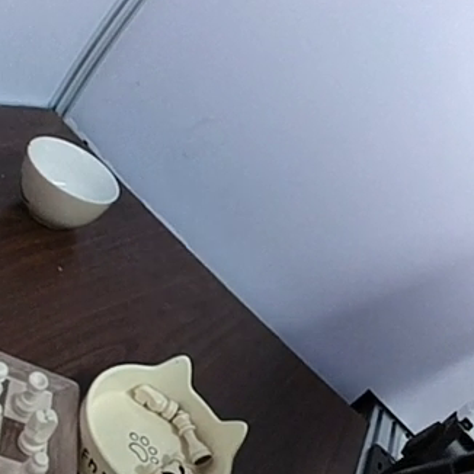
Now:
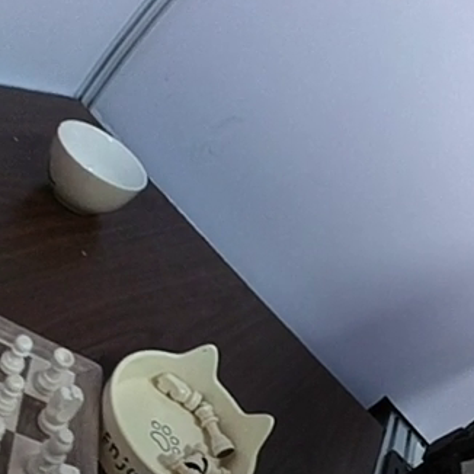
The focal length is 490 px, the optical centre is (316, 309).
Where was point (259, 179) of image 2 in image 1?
[234, 180]
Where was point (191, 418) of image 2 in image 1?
[168, 426]
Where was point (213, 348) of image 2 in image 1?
[185, 359]
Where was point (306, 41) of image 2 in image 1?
[274, 40]
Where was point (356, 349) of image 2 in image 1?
[338, 345]
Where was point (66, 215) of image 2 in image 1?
[41, 232]
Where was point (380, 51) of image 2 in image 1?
[348, 46]
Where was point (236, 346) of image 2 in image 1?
[214, 351]
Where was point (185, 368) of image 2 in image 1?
[160, 379]
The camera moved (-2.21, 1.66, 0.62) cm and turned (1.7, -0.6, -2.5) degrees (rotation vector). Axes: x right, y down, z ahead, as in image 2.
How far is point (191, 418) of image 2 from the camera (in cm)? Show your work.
Same point in image 1: (168, 426)
Lens distortion: too large to triangulate
Depth: about 38.5 cm
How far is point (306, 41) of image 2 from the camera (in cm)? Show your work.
Same point in image 1: (274, 40)
Lens distortion: too large to triangulate
Depth: about 64.5 cm
